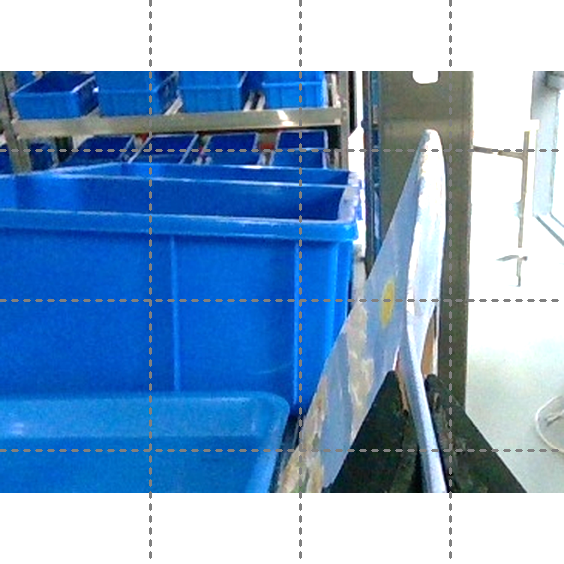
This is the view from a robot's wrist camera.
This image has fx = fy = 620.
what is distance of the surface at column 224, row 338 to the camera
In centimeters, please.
Depth: 52.0cm.

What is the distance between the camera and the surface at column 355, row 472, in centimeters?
Maybe 7.4cm.

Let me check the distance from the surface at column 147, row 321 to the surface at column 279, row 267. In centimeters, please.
Estimated: 11.9cm.

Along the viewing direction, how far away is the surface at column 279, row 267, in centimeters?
Depth: 49.7cm.

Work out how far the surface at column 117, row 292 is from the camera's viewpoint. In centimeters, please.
About 51.8cm from the camera.

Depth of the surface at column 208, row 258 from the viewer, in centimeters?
Close to 50.2cm.

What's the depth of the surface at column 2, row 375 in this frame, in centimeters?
Roughly 55.1cm from the viewpoint.

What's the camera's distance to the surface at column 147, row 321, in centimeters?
Around 52.2cm.

